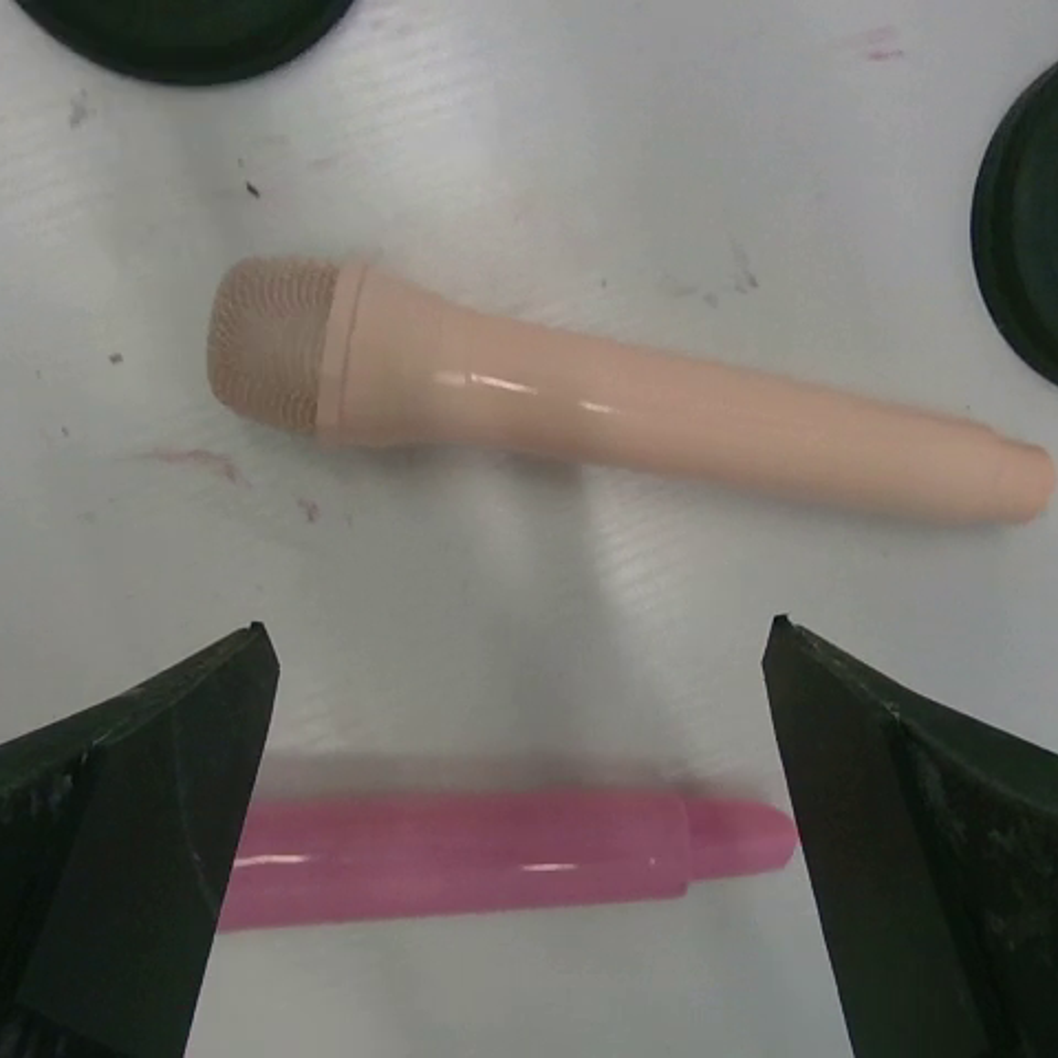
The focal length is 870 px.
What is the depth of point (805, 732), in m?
0.127
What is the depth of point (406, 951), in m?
0.271
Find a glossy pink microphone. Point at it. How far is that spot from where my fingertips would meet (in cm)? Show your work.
Where the fingertips would meet: at (517, 648), depth: about 14.9 cm
Glossy pink microphone: at (411, 854), depth: about 23.7 cm
Ahead = object depth - fingertip depth = 23.7 - 14.9 = 8.8 cm
Right of the fingertips: about -3.3 cm
Down from the fingertips: about 6.8 cm
Distance = sqrt(ahead^2 + right^2 + down^2) = sqrt(8.8^2 + (-3.3)^2 + 6.8^2) = 11.6 cm
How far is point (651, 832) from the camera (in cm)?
24.7
